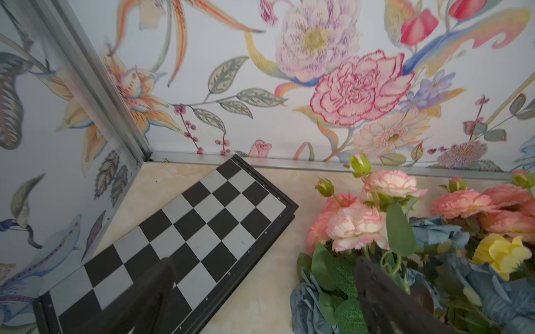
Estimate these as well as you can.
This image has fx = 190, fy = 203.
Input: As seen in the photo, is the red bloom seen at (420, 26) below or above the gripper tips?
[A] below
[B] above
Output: [B] above
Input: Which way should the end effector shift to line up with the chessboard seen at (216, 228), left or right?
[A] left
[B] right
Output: [A] left
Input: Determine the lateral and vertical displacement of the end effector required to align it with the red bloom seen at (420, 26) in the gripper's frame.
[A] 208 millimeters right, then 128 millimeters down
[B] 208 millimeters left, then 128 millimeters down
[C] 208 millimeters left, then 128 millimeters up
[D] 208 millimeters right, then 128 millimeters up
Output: [D] 208 millimeters right, then 128 millimeters up
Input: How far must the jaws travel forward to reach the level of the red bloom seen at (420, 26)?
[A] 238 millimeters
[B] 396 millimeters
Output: [A] 238 millimeters
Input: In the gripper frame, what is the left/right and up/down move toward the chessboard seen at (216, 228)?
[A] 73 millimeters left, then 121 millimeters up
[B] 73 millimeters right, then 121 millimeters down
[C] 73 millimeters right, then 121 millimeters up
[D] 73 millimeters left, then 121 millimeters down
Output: [D] 73 millimeters left, then 121 millimeters down
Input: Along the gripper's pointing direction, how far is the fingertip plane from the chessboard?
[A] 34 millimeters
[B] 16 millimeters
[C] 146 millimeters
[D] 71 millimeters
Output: [C] 146 millimeters
